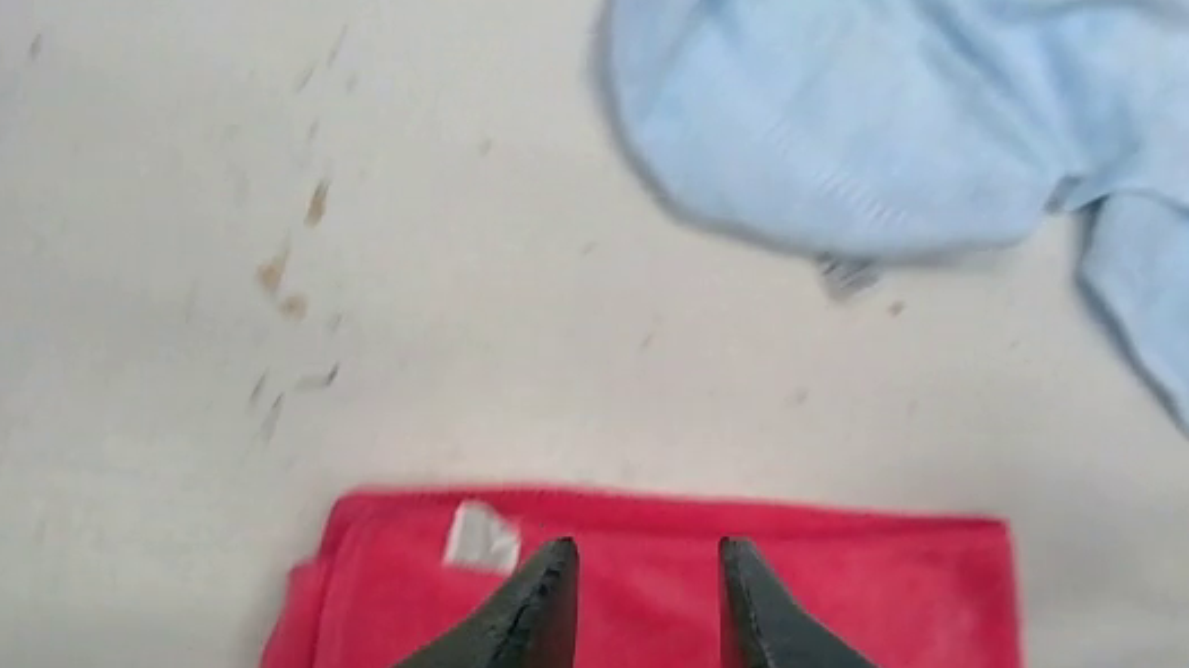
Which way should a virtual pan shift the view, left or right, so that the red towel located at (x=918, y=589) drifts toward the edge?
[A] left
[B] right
[A] left
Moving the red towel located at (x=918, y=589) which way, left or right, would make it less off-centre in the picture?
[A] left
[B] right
[A] left
